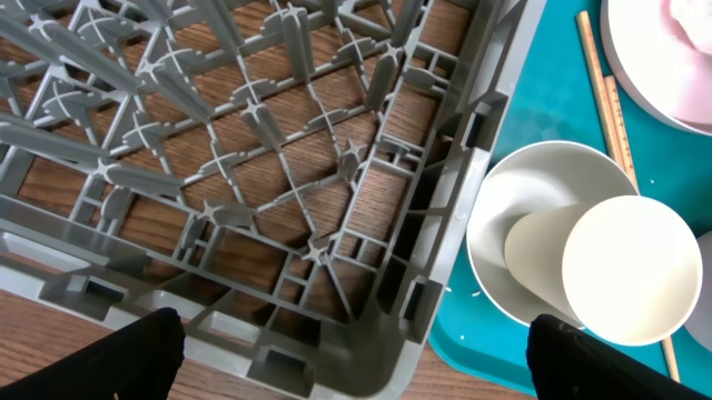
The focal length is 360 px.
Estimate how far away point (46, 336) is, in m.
0.244
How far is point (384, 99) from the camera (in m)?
0.249
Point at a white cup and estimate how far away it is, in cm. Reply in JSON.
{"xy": [604, 257], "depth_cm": 18.2}
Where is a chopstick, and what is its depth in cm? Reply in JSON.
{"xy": [604, 85], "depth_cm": 27.2}
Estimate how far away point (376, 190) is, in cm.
26.2
